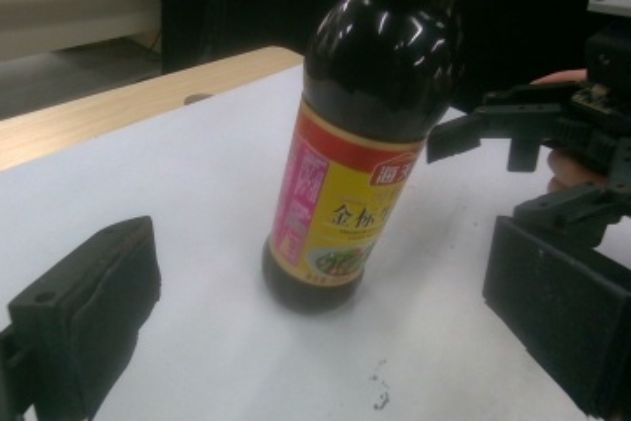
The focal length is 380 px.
**Question:** Tell me if the label would slide into a 2.4 cm opening without touching the sides.
**Answer:** No.

**Question:** Between the bottle and the label, which is nearer the lens? Use a full sentence.
**Answer:** In the depth comparison of the label and the bottle, the closer one is the bottle.

